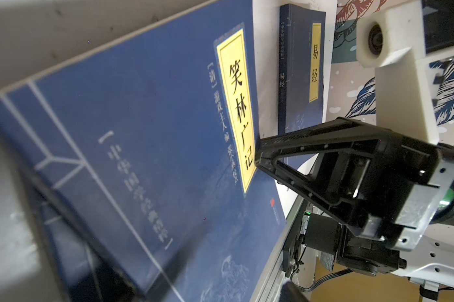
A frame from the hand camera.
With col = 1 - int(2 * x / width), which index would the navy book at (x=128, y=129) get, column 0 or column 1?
column 1
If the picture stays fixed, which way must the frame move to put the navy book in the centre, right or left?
left
